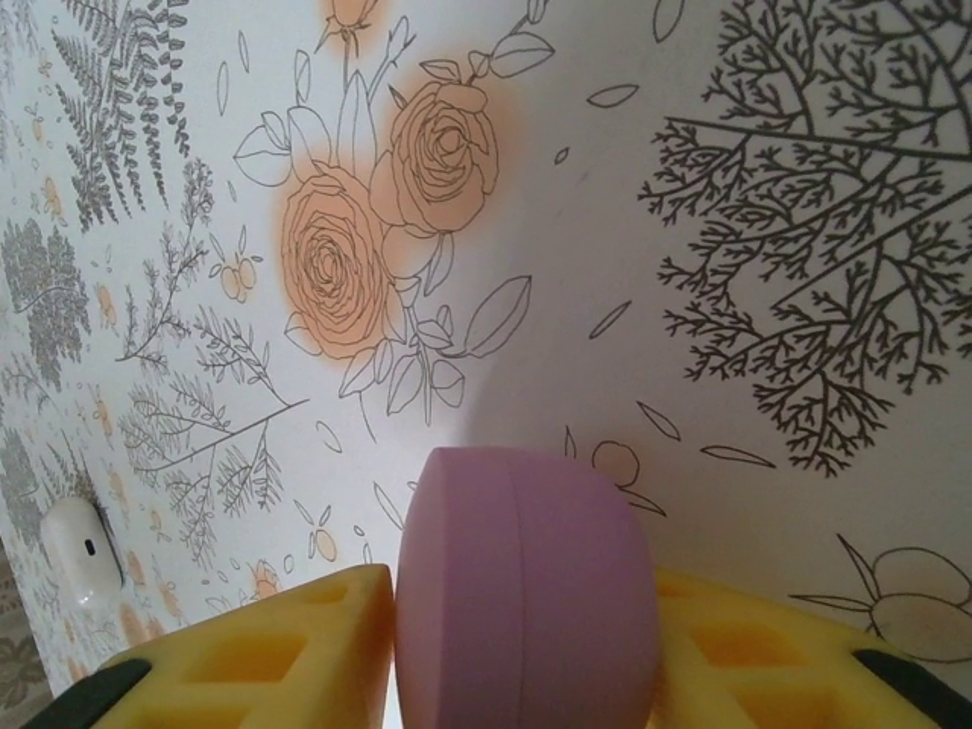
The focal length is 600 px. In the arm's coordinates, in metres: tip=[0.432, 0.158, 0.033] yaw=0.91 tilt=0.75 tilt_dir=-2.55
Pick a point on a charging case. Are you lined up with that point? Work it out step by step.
Charging case: pixel (524, 593)
Where the gripper would land if lowered straight down: (497, 590)
Offset right in the image: about 0.019 m
Offset up in the image: about 0.017 m
Image right, in the arm's axes = (cos(yaw), sin(yaw)) = (cos(0.91), sin(0.91)) = (0.614, 0.790)
Image up, in the arm's axes = (-sin(yaw), cos(yaw)) = (-0.790, 0.614)
Move = offset right * image right + offset up * image up = 0.019 * (0.614, 0.790) + 0.017 * (-0.790, 0.614) = (-0.002, 0.025) m
Goal = tip + move = (0.432, 0.158) + (-0.002, 0.025) = (0.430, 0.183) m
Length of the move = sqrt((-0.002)^2 + 0.025^2) = 0.025 m
Lined up (within 0.02 m)? 0.025 >= 0.02, so no
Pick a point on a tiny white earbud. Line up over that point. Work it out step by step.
Tiny white earbud: pixel (79, 555)
Where the gripper would land if lowered straight down: (497, 590)
Offset right in the image: about -0.274 m
Offset up in the image: about -0.097 m, after correcting for the viewing angle (in raw pixels, the point is above the landing spot)
Image right, in the arm's axes = (cos(yaw), sin(yaw)) = (cos(0.91), sin(0.91)) = (0.614, 0.790)
Image up, in the arm's axes = (-sin(yaw), cos(yaw)) = (-0.790, 0.614)
Move = offset right * image right + offset up * image up = -0.274 * (0.614, 0.790) + (-0.097) * (-0.790, 0.614) = (-0.092, -0.276) m
Goal = tip + move = (0.432, 0.158) + (-0.092, -0.276) = (0.340, -0.118) m
Length of the move = sqrt((-0.092)^2 + (-0.276)^2) = 0.291 m
Already lined up (within 0.02 m)? 0.291 >= 0.02, so no
